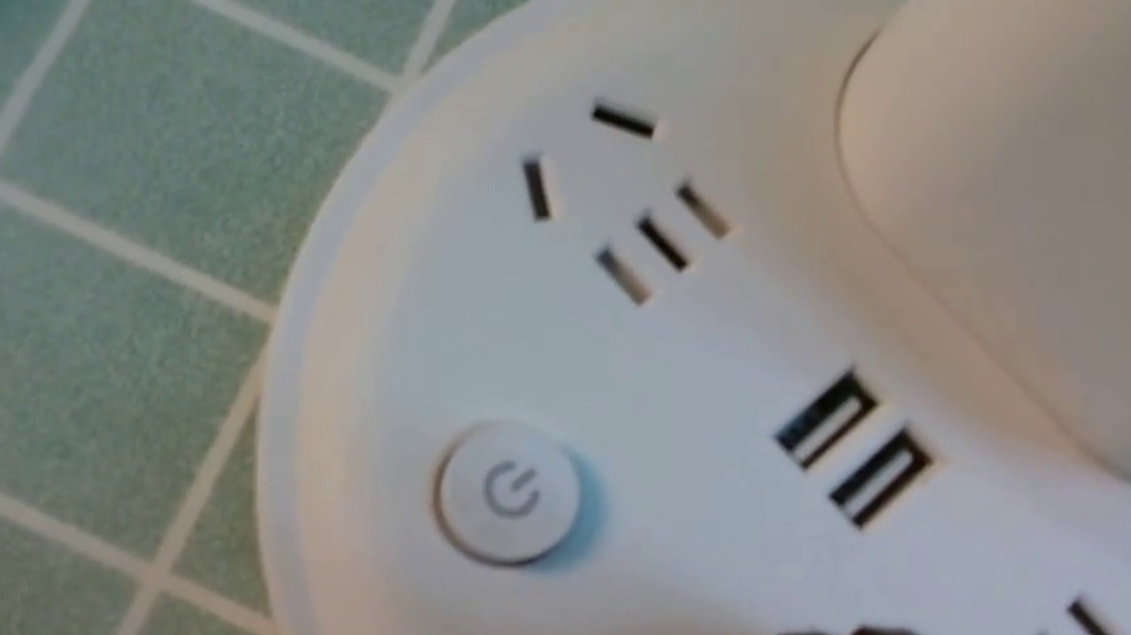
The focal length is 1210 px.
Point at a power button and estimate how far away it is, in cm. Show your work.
Position in the image: (509, 495)
Edge pixels: (486, 561), (531, 428)
Apparent span = √((531 − 486)² + (561 − 428)²) = 140 px
Physical span ≈ 1.5 cm
Depth = focal length × physical span / apparent span = 1210 × 1.5 / 140 = 13.0 cm
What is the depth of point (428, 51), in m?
0.171
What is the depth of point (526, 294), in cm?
13.4
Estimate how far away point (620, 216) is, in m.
0.137
